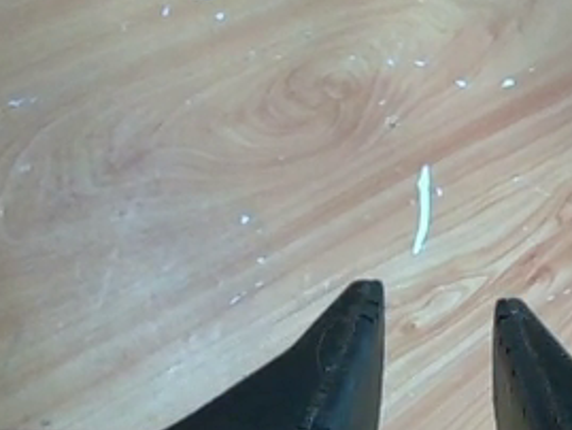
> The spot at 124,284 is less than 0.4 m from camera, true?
Yes
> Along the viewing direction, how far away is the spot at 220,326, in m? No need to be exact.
Depth: 0.27 m.
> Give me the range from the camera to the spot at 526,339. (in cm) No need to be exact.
11 cm, roughly.
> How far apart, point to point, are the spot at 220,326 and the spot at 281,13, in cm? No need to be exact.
Close to 11 cm.
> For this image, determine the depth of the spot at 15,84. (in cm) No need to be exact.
It's 25 cm away.
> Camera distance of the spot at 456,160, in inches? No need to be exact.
Around 13 in.
